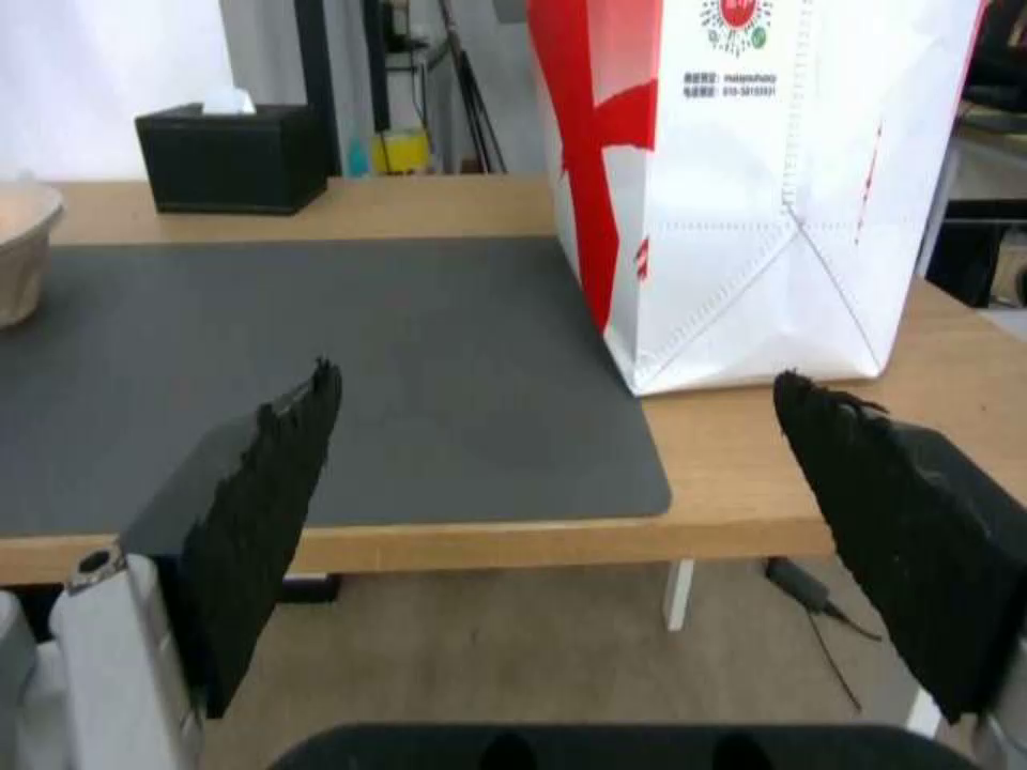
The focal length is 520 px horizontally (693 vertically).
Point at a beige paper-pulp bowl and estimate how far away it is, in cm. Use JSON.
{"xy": [19, 250], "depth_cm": 42.5}
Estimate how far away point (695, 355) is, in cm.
37.6
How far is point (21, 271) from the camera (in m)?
0.439
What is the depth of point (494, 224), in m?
0.674
